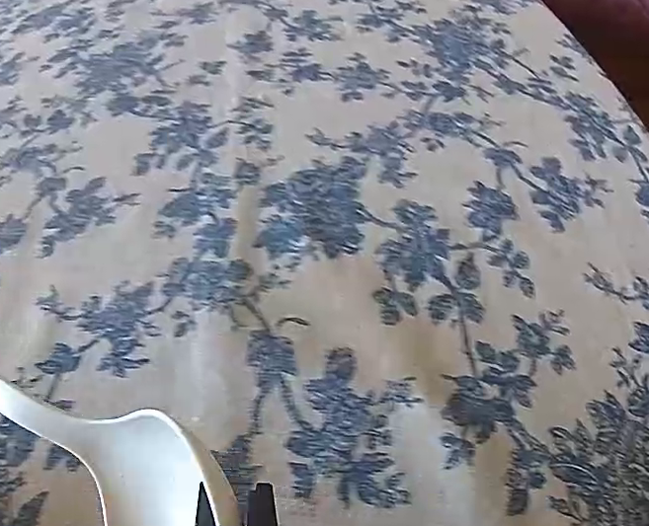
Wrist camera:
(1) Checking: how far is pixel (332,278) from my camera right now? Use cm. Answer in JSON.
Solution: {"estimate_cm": 24.0}
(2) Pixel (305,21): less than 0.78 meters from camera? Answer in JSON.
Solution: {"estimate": true}
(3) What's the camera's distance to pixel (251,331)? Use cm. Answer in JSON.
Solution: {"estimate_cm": 22.4}
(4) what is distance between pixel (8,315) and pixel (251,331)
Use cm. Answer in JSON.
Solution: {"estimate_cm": 10.7}
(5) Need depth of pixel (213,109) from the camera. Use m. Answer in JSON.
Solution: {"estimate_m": 0.336}
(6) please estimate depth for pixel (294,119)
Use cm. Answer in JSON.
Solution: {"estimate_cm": 32.2}
